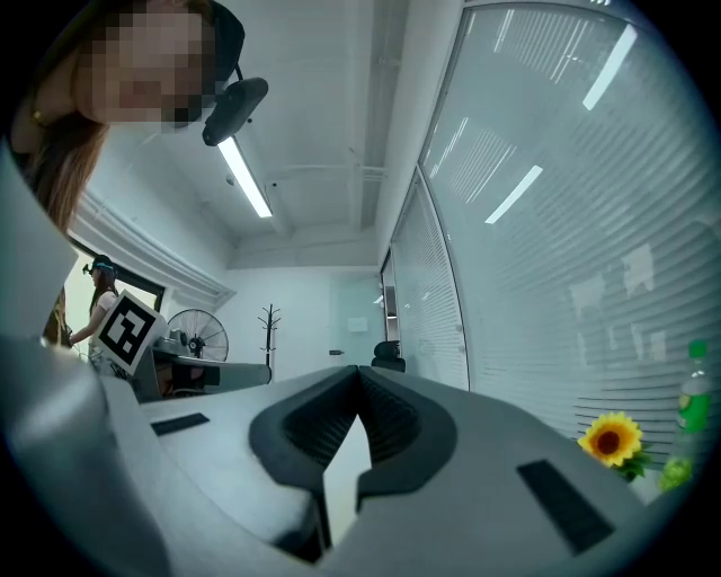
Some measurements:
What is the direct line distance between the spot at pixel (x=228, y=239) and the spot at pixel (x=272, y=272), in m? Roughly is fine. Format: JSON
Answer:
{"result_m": 1.3}
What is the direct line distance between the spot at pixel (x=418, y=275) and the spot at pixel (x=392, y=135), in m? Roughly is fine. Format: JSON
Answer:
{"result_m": 1.6}
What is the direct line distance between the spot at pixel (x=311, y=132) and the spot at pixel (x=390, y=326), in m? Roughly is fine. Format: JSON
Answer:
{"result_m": 2.8}
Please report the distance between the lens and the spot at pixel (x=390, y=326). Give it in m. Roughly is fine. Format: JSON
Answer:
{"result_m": 2.5}
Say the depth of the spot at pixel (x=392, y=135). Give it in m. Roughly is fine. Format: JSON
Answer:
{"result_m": 1.5}
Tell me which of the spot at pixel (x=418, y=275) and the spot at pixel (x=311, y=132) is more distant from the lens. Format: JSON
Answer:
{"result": "spot at pixel (x=311, y=132)"}
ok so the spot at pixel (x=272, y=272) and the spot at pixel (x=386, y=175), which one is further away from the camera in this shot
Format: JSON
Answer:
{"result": "spot at pixel (x=272, y=272)"}
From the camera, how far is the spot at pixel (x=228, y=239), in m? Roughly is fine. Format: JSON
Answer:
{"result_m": 2.8}
